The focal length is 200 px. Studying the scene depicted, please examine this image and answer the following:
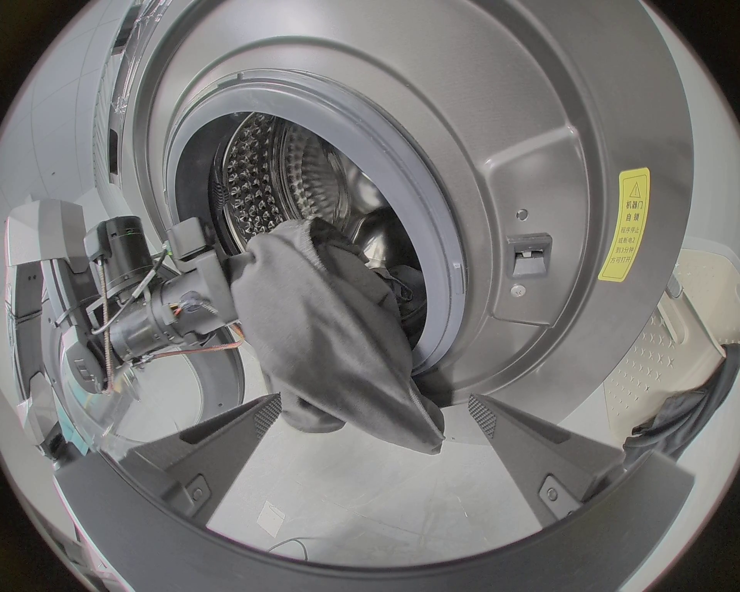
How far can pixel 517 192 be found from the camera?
2.59 inches

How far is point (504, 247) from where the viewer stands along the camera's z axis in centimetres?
8.4

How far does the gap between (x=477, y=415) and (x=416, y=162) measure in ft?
0.396

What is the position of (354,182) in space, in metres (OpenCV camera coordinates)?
(-0.032, -0.218, 0.355)

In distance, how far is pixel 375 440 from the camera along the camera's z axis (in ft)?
1.458

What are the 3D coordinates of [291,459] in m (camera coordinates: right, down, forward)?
(-0.234, 0.480, 0.460)

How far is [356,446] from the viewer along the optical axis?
447 mm

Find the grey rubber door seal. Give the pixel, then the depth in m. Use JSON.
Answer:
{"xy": [401, 170], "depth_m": 0.072}

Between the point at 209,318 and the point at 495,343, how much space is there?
0.701 feet

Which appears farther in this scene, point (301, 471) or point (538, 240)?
point (301, 471)

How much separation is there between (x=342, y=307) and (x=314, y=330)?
0.074 feet

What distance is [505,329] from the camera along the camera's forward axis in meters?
0.117

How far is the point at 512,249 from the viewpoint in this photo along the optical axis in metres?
0.083

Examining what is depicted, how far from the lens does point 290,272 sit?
11.7 cm

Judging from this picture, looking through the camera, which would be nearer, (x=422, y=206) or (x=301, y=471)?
(x=422, y=206)

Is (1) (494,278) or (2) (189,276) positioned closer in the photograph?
(1) (494,278)

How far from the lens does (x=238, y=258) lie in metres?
0.119

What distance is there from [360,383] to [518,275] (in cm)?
11.8
